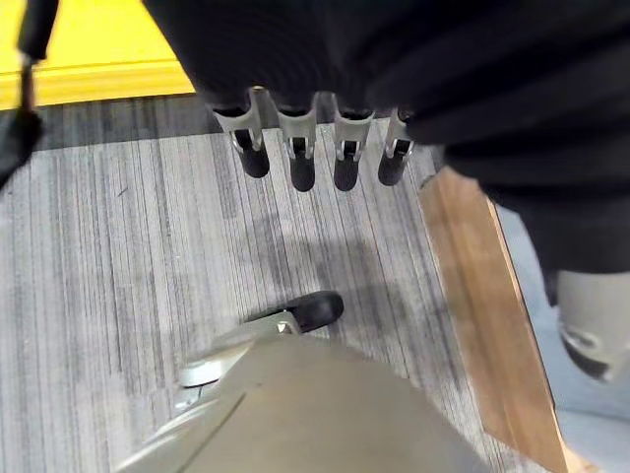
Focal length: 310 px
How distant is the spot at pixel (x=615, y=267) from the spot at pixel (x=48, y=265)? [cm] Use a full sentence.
The actual distance between the spot at pixel (x=48, y=265) and the spot at pixel (x=615, y=267) is close to 74.0 cm.
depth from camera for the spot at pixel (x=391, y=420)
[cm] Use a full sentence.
The distance between the lens and the spot at pixel (x=391, y=420) is 15.3 cm.
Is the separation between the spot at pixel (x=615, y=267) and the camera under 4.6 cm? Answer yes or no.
No.
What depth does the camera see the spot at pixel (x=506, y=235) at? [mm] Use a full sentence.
The camera is separated from the spot at pixel (x=506, y=235) by 471 mm.
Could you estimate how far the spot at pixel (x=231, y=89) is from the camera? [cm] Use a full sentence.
In camera coordinates, the spot at pixel (x=231, y=89) has a depth of 8.8 cm.
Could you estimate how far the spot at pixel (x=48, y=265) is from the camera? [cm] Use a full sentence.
Along the camera's viewing axis, the spot at pixel (x=48, y=265) is 55.5 cm out.
